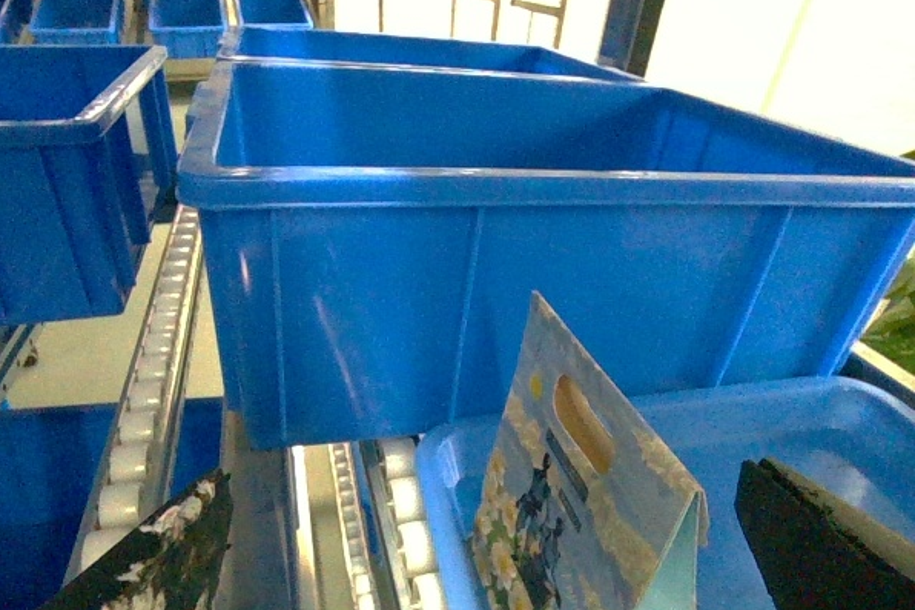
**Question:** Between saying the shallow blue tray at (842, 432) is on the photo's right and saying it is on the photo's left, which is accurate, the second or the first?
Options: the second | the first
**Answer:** the first

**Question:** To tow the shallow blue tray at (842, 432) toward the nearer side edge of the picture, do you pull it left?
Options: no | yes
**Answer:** no

